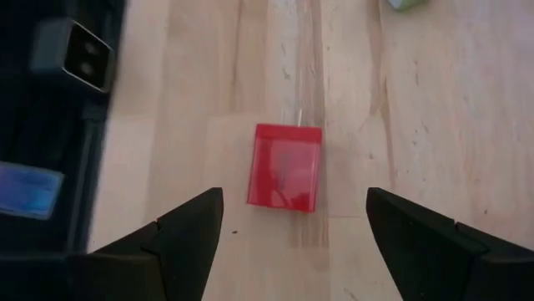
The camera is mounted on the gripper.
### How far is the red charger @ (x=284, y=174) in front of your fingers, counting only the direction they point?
0.058 m

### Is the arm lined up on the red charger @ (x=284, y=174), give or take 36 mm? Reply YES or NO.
YES

